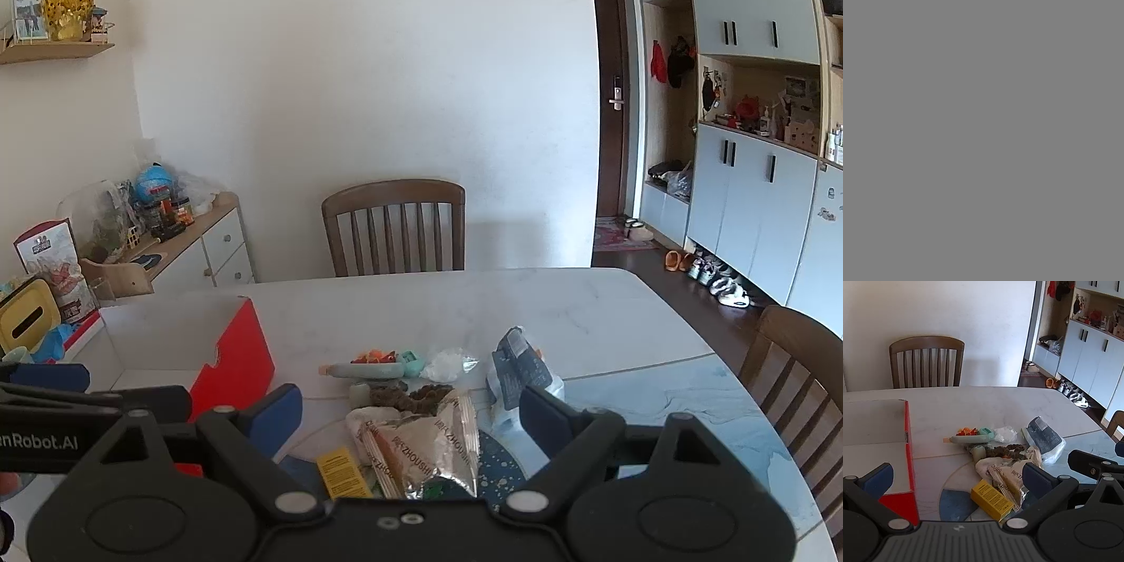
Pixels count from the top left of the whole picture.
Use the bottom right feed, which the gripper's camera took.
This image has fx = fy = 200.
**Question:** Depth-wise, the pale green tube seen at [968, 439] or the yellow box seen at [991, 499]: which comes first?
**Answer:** The yellow box

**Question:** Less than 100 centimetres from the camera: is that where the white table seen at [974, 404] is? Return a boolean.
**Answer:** True

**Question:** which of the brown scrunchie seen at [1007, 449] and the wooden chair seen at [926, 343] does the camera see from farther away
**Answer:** The wooden chair

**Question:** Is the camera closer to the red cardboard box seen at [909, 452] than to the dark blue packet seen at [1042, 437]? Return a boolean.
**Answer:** True

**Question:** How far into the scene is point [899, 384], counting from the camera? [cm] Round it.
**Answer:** 116 centimetres

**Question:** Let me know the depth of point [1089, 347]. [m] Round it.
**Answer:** 2.12 metres

